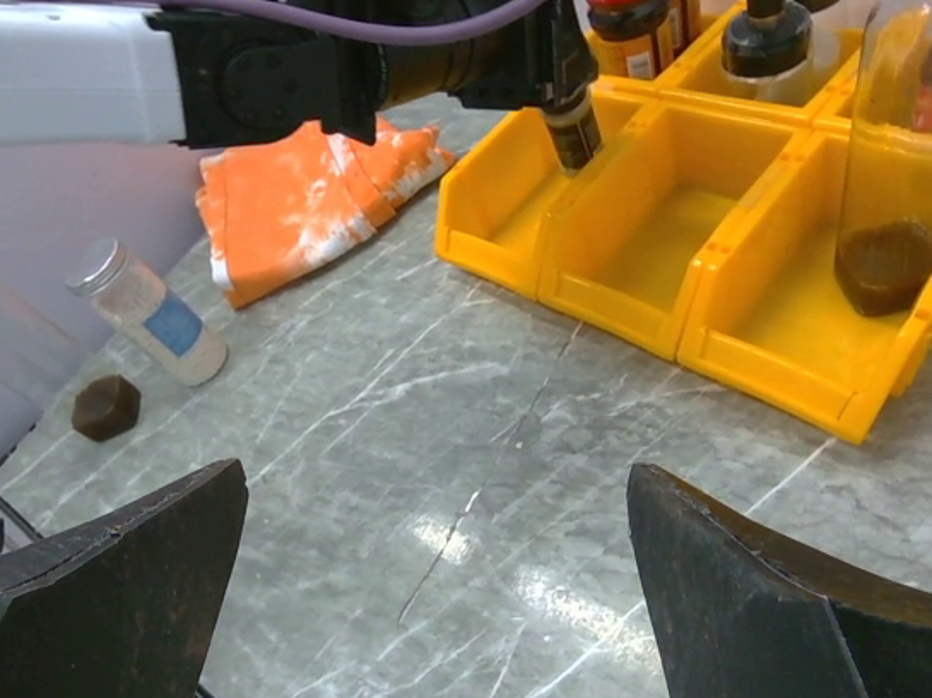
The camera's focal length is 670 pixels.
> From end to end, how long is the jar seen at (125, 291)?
0.151 metres, roughly.
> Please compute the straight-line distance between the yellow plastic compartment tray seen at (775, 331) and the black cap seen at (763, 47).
It's about 0.195 metres.
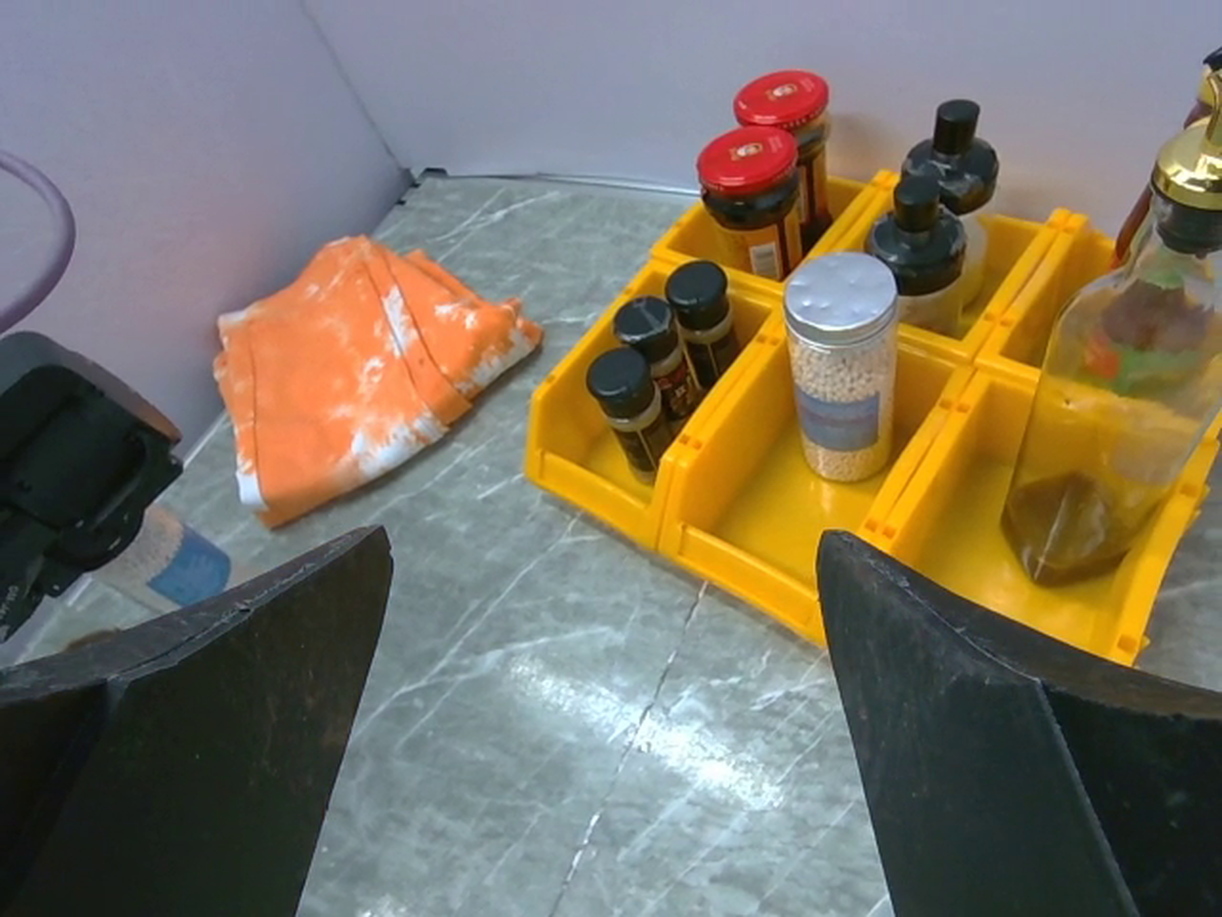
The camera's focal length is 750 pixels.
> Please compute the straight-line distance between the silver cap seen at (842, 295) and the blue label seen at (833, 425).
It's about 0.086 metres.
